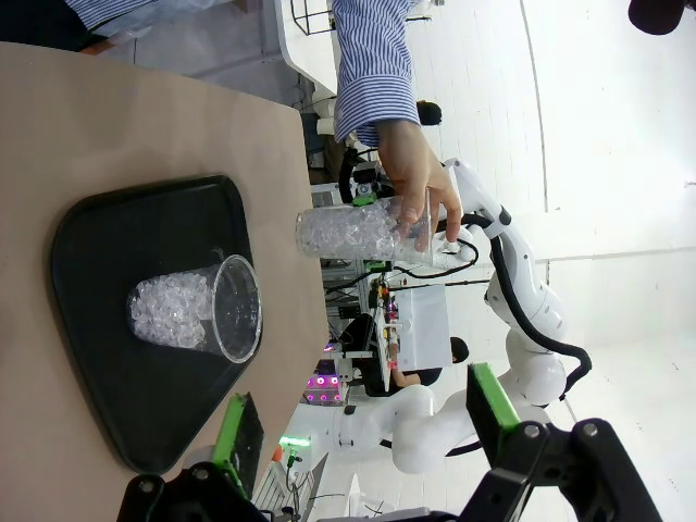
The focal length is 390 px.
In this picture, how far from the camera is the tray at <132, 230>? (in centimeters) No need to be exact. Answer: I'd estimate 33 cm.
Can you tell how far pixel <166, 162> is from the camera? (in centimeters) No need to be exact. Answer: 38 cm or so.
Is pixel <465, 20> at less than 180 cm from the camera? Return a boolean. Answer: false
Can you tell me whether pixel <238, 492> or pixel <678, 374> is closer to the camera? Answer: The closer one is pixel <238, 492>.
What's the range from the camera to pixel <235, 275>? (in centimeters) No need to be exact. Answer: It's 34 cm away.
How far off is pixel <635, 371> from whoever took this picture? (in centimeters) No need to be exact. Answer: Pixel <635, 371> sits about 317 cm away.
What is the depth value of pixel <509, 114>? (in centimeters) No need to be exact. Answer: It's 332 cm away.
